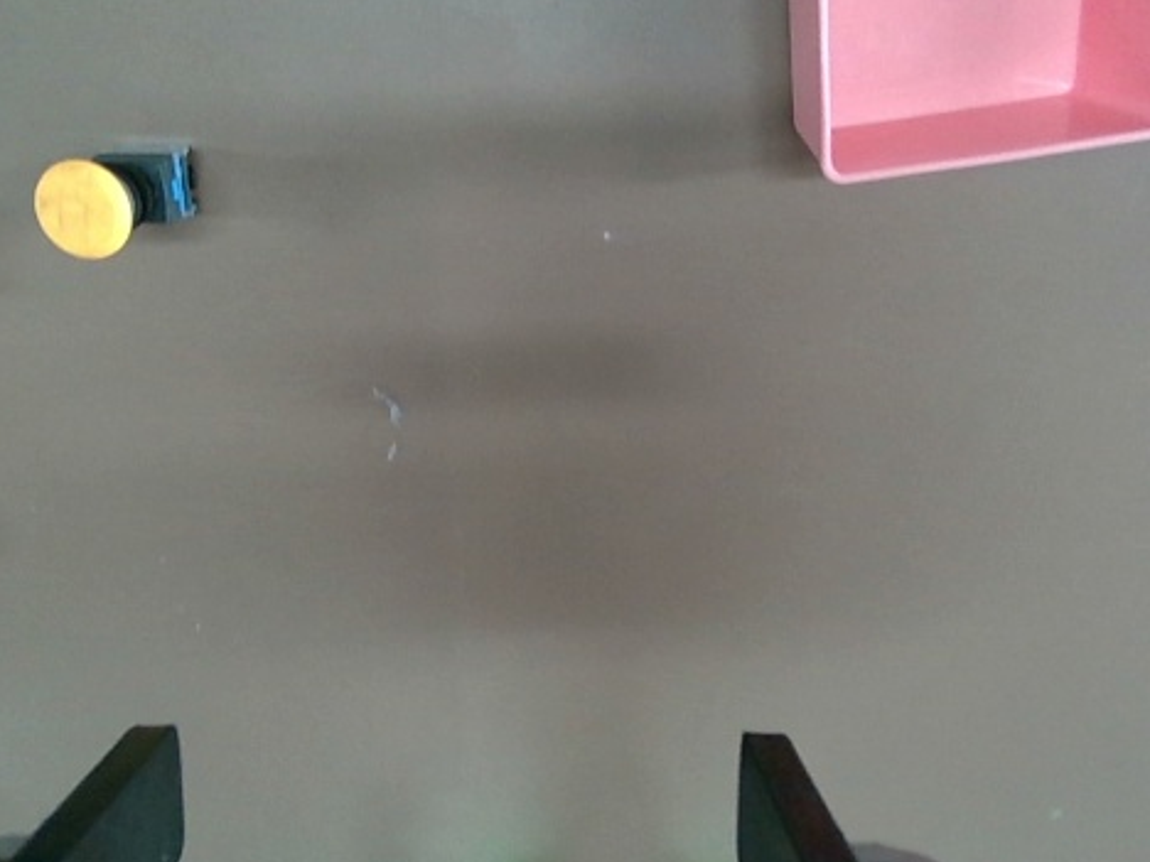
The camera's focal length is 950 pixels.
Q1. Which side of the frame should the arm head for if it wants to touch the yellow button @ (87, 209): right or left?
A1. left

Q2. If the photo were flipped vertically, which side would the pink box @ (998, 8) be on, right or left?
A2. right

